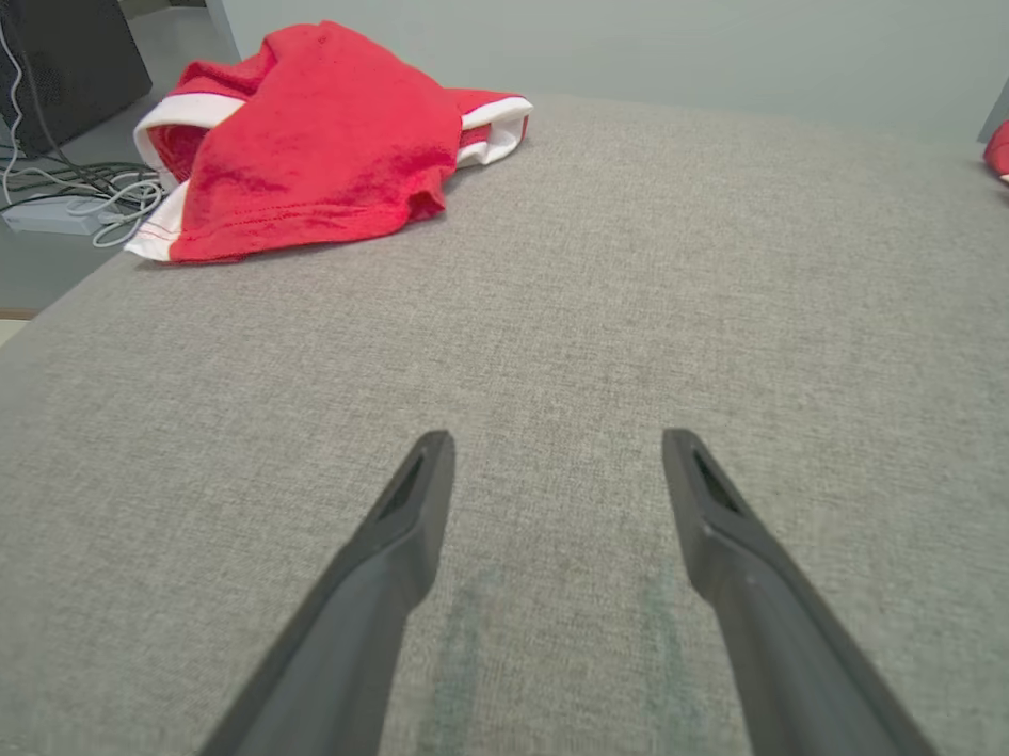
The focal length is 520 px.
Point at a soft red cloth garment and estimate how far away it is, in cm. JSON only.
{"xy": [303, 142], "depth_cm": 23.9}
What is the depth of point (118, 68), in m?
1.32
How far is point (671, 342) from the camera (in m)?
0.19
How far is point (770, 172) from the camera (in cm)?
28.5
